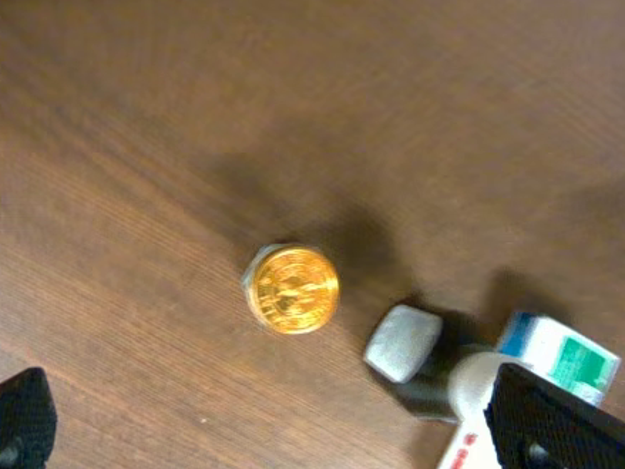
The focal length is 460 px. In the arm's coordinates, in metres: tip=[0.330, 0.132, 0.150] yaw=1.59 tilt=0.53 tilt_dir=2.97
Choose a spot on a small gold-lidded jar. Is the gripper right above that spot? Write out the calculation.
Small gold-lidded jar: at (292, 275)
Where the gripper would land: (241, 307)
Gap right in the picture ≈ 0.020 m
Gap up in the picture ≈ 0.021 m
Picture right, in the arm's axes = (cos(yaw), sin(yaw)) = (cos(1.59), sin(1.59)) = (-0.019, 1.000)
Picture up, in the arm's axes = (-sin(yaw), cos(yaw)) = (-1.000, -0.019)
Move = gap right × picture right + gap up × picture up = 0.020 × (-0.019, 1.000) + 0.021 × (-1.000, -0.019) = (-0.021, 0.020) m
Goal = tip + move = (0.330, 0.132) + (-0.021, 0.020) = (0.309, 0.152) m
Distance to move = √((-0.021)² + 0.020²) = 0.029 m
Lined up (within 0.02 m)? 0.029 ≥ 0.02, so no
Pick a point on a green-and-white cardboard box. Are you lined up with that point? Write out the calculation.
Green-and-white cardboard box: at (561, 354)
Where the gripper would land: (241, 307)
Gap right in the picture ≈ 0.172 m
Gap up in the picture ≈ -0.021 m
Picture right, in the arm's axes = (cos(yaw), sin(yaw)) = (cos(1.59), sin(1.59)) = (-0.019, 1.000)
Picture up, in the arm's axes = (-sin(yaw), cos(yaw)) = (-1.000, -0.019)
Move = gap right × picture right + gap up × picture up = 0.172 × (-0.019, 1.000) + (-0.021) × (-1.000, -0.019) = (0.018, 0.172) m
Goal = tip + move = (0.330, 0.132) + (0.018, 0.172) = (0.348, 0.304) m
Distance to move = √(0.018² + 0.172²) = 0.173 m
Lined up (within 0.02 m)? 0.173 ≥ 0.02, so no
